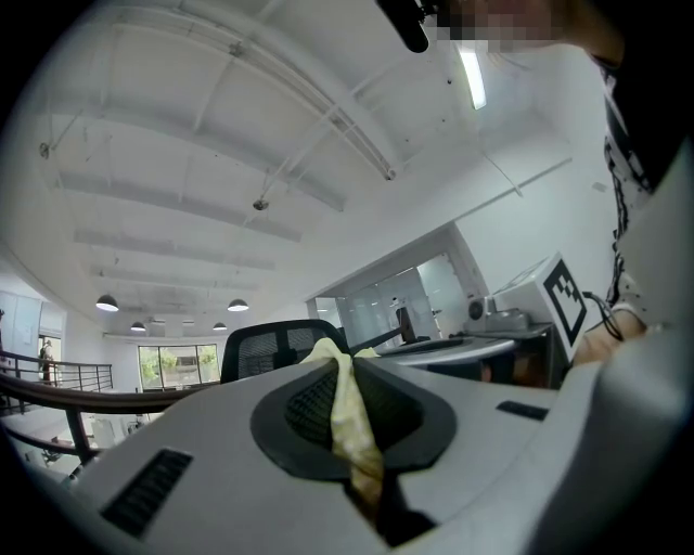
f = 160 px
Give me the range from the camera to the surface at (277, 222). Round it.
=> About 3.4 m
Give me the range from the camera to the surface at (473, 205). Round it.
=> About 1.8 m
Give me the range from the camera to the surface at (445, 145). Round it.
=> About 2.0 m
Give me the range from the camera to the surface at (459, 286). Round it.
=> About 3.5 m
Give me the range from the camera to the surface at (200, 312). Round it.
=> About 4.9 m
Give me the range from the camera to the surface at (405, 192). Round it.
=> About 2.5 m
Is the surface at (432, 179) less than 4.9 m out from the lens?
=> Yes
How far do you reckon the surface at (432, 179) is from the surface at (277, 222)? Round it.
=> About 3.2 m
